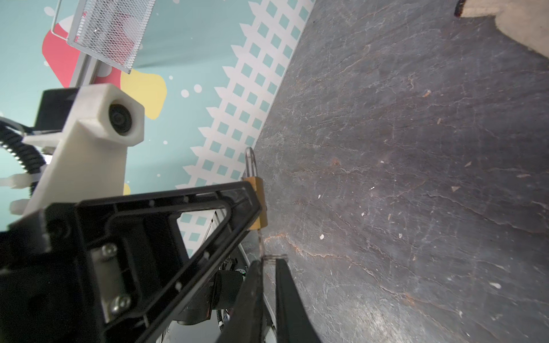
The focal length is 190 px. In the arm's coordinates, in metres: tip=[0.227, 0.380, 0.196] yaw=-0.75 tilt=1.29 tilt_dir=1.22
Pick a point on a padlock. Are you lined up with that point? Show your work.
Padlock: at (256, 181)
Where the gripper would land if lowered straight down: (419, 290)
Gap right in the picture: about 0.013 m (measured in the arm's xy plane; from this camera angle, the point appears left of the landing spot)
Gap up in the picture: about 0.037 m
Picture right, in the arm's axes = (cos(yaw), sin(yaw)) = (cos(-0.75), sin(-0.75)) = (0.732, -0.682)
Picture up, in the arm's axes = (-sin(yaw), cos(yaw)) = (0.682, 0.732)
Move = gap right * picture right + gap up * picture up = 0.013 * (0.732, -0.682) + 0.037 * (0.682, 0.732) = (0.035, 0.018) m
Target = tip + move = (0.227, 0.380) + (0.035, 0.018) = (0.262, 0.398) m
Distance to move = sqrt(0.035^2 + 0.018^2) = 0.039 m
Lined up (within 0.02 m)? 0.039 >= 0.02, so no
